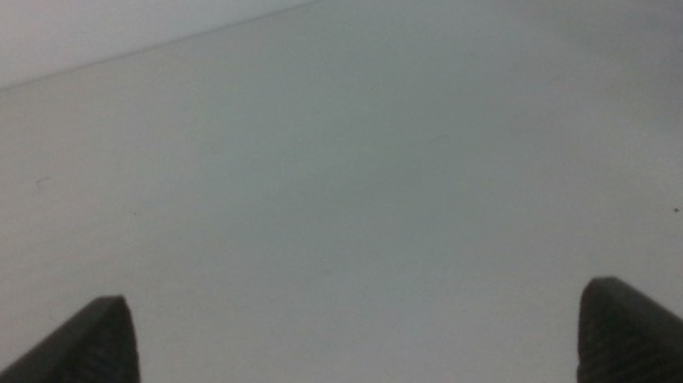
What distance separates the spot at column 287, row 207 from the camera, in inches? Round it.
Around 19 inches.

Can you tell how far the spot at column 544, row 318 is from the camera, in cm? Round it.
41 centimetres, roughly.

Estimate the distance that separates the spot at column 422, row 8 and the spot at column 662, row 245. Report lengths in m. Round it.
Close to 0.32 metres.

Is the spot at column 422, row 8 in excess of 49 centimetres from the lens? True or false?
True

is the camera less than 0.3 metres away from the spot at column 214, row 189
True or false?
False

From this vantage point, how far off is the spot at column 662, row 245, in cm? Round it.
The camera is 44 centimetres from the spot at column 662, row 245.

